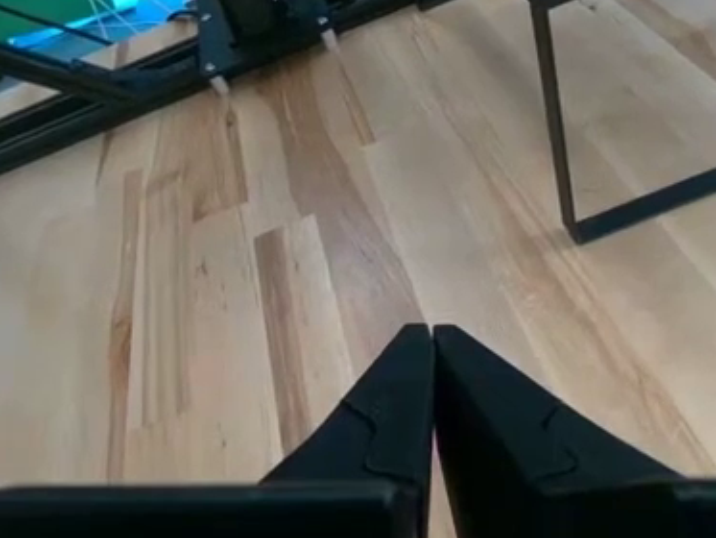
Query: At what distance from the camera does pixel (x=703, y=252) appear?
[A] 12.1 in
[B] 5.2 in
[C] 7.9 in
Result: [A]
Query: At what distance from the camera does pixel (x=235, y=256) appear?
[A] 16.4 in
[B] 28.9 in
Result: [A]
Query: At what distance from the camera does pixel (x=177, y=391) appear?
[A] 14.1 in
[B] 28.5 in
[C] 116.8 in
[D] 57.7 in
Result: [A]
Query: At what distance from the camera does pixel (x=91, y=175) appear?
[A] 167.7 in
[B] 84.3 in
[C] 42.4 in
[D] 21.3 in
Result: [D]
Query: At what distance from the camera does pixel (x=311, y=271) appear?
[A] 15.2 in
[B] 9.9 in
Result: [A]
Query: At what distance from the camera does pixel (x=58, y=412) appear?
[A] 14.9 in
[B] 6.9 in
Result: [A]
